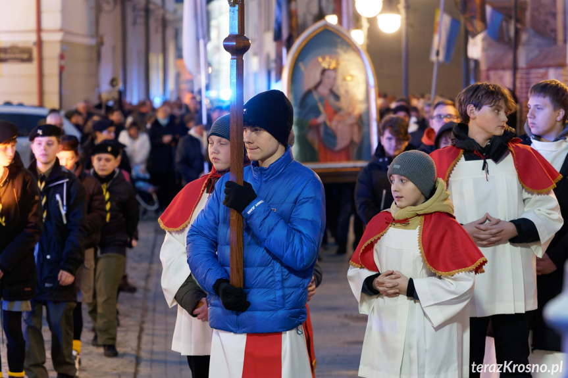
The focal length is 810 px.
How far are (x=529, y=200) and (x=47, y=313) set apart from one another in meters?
3.63

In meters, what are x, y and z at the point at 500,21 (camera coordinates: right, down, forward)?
(4.72, -3.66, 17.59)

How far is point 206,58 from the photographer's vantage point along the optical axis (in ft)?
43.4

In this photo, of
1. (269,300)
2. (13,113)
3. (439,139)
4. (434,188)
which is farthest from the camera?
(13,113)

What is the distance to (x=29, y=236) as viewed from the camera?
5.67 m

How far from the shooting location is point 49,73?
1041 inches

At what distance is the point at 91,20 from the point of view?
28.9 metres

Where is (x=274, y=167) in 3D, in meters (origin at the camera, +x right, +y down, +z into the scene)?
(-0.04, -0.10, 3.68)

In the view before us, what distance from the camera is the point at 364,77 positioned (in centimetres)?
1211

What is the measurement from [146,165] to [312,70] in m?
5.60

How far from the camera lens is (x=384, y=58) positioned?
35.5 m

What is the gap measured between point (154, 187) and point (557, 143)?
1176 cm

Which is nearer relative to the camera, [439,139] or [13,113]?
[439,139]

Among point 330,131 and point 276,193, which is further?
point 330,131

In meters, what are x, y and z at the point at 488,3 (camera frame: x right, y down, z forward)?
(4.49, -4.07, 17.69)

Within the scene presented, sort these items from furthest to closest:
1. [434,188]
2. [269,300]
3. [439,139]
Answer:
1. [439,139]
2. [434,188]
3. [269,300]

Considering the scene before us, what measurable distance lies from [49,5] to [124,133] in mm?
12900

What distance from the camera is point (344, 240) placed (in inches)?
481

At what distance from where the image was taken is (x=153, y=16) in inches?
2014

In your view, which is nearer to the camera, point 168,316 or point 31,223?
point 31,223

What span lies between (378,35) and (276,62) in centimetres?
1696

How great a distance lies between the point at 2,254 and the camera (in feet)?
18.4

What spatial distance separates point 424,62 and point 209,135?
31821 mm
